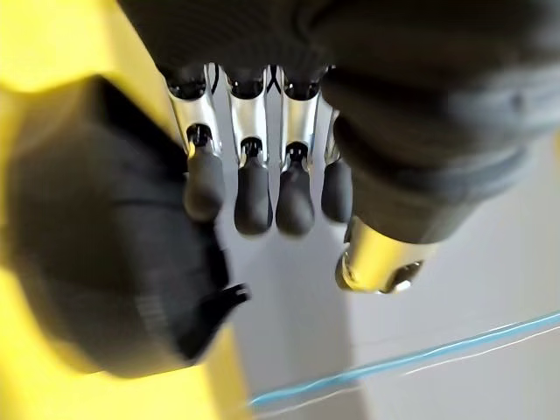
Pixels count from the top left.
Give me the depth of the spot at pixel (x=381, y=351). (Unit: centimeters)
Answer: Roughly 59.8 cm.
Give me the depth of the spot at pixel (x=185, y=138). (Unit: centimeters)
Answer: Roughly 12.6 cm.
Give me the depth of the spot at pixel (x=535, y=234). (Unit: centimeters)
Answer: Roughly 65.6 cm.
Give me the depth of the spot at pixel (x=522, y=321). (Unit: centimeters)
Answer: Roughly 63.5 cm.
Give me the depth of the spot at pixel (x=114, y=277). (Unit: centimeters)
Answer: Roughly 10.0 cm.
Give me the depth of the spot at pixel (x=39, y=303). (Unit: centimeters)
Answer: Roughly 9.3 cm.
